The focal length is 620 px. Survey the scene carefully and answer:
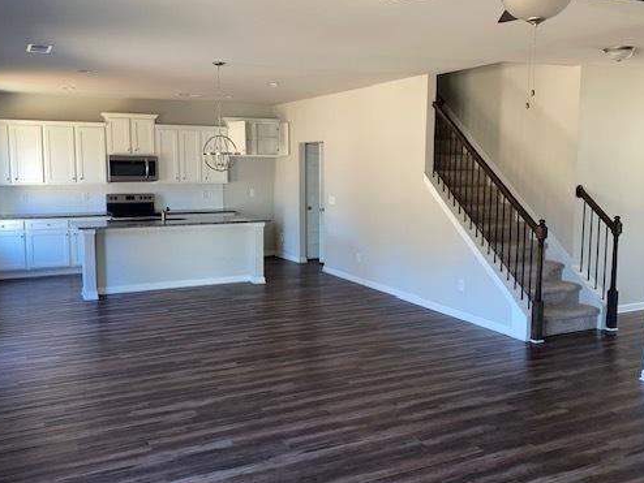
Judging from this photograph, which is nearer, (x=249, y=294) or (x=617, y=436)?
(x=617, y=436)

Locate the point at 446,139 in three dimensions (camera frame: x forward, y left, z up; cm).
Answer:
(780, -157, 128)

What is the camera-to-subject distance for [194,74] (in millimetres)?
6967

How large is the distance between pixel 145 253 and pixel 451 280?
393 centimetres

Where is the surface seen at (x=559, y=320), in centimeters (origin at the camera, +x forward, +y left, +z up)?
(610, -235, -78)

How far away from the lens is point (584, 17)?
13.6ft

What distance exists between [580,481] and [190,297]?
5.38 metres

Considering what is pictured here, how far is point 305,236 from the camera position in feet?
33.7

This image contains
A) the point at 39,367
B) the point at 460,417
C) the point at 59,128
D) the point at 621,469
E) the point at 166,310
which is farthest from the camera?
the point at 59,128

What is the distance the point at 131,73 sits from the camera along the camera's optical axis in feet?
22.4

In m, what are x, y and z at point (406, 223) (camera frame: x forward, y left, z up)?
(7.49, -1.02, 0.22)

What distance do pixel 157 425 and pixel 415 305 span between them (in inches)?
160

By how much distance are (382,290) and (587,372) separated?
3.37 meters

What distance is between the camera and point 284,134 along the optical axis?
1038 centimetres

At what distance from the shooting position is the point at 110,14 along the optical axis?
4.14 metres

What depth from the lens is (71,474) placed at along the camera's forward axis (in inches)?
127

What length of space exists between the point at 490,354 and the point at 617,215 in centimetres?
239

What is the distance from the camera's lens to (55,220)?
8922mm

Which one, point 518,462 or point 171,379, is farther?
point 171,379

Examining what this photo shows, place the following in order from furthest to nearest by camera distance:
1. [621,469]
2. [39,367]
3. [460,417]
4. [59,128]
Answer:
[59,128] → [39,367] → [460,417] → [621,469]

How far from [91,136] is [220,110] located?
215 centimetres

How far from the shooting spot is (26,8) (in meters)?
3.97

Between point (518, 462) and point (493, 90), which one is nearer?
point (518, 462)
